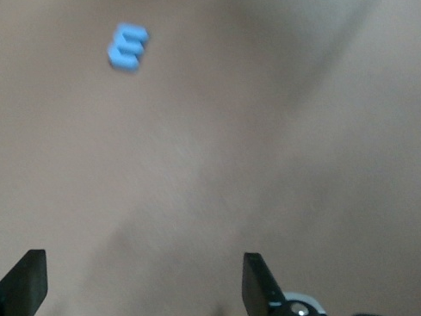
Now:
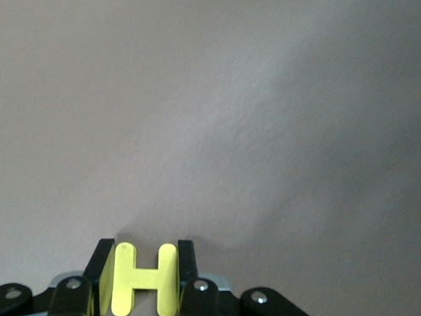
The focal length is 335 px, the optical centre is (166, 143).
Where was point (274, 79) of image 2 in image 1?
[64, 194]
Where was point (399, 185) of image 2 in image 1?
[157, 277]
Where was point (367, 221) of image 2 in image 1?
[130, 312]
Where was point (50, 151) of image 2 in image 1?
out of view
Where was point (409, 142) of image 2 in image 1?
[167, 239]
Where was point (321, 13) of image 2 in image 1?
[107, 134]
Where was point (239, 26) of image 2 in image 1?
[40, 149]
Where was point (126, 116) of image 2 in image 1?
out of view
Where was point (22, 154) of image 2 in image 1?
out of view
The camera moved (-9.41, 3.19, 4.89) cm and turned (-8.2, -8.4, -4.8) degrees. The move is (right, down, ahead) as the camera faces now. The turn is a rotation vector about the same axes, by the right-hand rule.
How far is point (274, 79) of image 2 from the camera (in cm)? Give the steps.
Match in image 1: (64, 194)
Lens distortion: small
Corrected for the turn = (64, 194) rotated by (8.2, 8.4, 4.8) degrees = (115, 138)
Shift in x = 115 - 274 = -159 px
Pixels from centre = 115 - 166 = -51 px
Depth = (focal length × move right - pixels from centre × move ahead) / shift = (335 × (-9.41) - (-51) × 4.89) / (-159) = (-3152.35 - (-249.39)) / (-159) = -2902.96 / (-159) = 18.3 cm
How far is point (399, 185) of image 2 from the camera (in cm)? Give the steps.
Match in image 1: (157, 277)
Lens distortion: small
Corrected for the turn = (157, 277) rotated by (8.2, 8.4, 4.8) degrees = (197, 225)
Shift in x = 197 - 399 = -202 px
Pixels from centre = 197 - 166 = 31 px
Depth = (focal length × move right - pixels from centre × move ahead) / shift = (335 × (-9.41) - 31 × 4.89) / (-202) = (-3152.35 - 151.59) / (-202) = -3303.94 / (-202) = 16.4 cm
